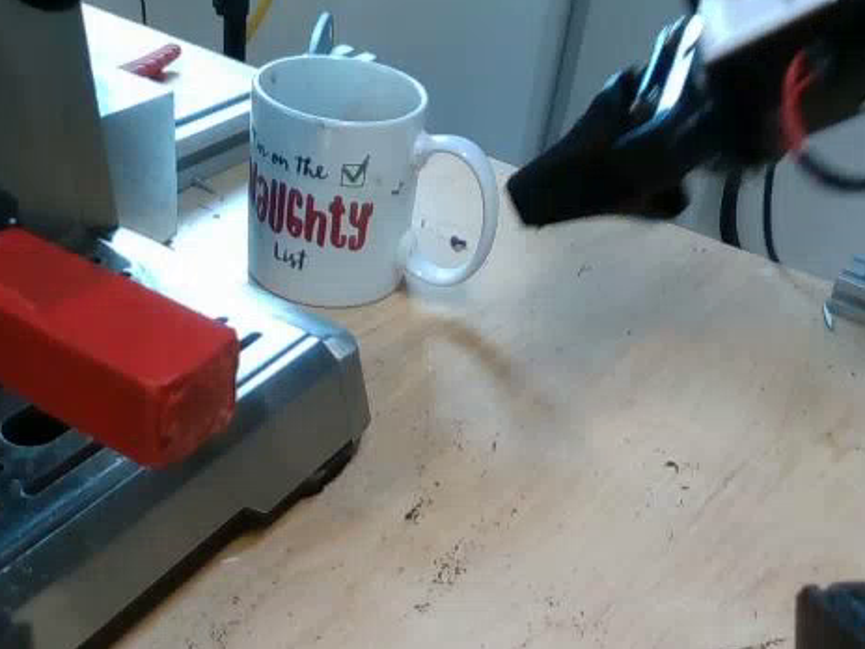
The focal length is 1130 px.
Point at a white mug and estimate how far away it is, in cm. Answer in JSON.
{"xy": [342, 142], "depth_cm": 49.6}
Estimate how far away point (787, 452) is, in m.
0.495
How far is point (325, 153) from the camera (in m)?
0.498
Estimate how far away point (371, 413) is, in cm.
48.2
